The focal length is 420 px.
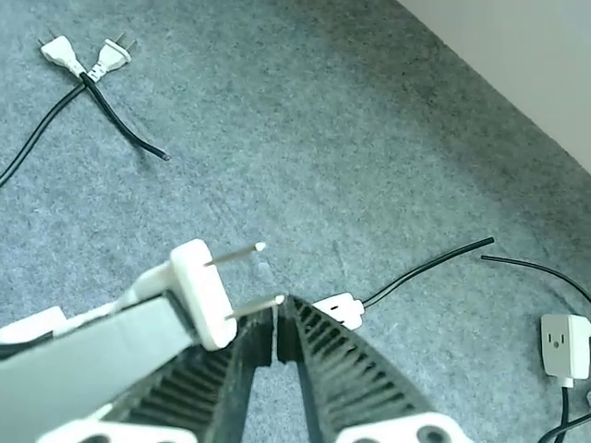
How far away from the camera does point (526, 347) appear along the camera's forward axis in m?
0.36

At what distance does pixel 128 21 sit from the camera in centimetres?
43.2

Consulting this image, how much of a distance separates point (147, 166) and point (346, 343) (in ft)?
1.04

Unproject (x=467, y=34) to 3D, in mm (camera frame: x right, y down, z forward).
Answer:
(158, -185, 412)

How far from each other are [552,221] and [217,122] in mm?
346

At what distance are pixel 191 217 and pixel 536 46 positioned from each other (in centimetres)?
33.9

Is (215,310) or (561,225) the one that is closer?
(215,310)

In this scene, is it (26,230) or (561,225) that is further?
(561,225)

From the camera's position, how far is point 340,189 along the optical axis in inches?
15.47

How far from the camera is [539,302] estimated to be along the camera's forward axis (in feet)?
1.25

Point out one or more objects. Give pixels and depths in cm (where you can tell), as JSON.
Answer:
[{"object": "grey carpet", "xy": [304, 138], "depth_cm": 40.9}, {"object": "loose plug", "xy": [337, 309]}, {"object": "outlet socket", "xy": [564, 343], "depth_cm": 35.7}]

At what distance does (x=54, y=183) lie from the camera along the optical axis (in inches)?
13.80

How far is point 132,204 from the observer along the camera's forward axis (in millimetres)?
354

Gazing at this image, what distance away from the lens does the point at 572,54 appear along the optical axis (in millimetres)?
352

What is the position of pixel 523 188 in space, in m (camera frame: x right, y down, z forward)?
(0.222, -0.035, 0.429)

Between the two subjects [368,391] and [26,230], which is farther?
[26,230]

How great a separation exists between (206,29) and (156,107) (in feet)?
0.37

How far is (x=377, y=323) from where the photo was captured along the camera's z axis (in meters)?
0.35
